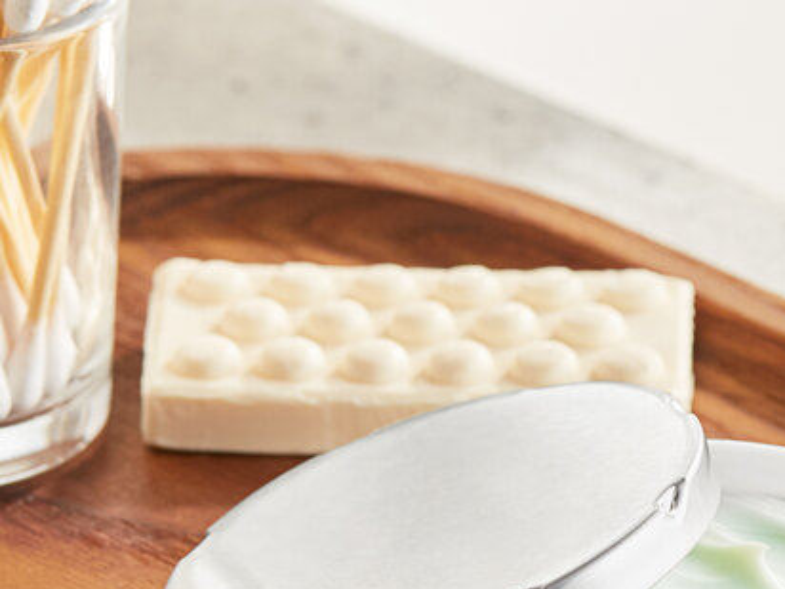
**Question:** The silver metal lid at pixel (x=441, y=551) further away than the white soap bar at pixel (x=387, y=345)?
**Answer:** Nope

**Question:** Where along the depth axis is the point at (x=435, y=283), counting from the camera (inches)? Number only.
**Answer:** 20.9

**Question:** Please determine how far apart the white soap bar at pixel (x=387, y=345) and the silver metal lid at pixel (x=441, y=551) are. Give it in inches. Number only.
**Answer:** 3.8

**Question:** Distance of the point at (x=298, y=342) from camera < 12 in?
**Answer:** Nope

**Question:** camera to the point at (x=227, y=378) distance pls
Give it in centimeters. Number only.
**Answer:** 50.0

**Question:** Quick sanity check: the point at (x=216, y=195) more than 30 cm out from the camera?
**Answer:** Yep

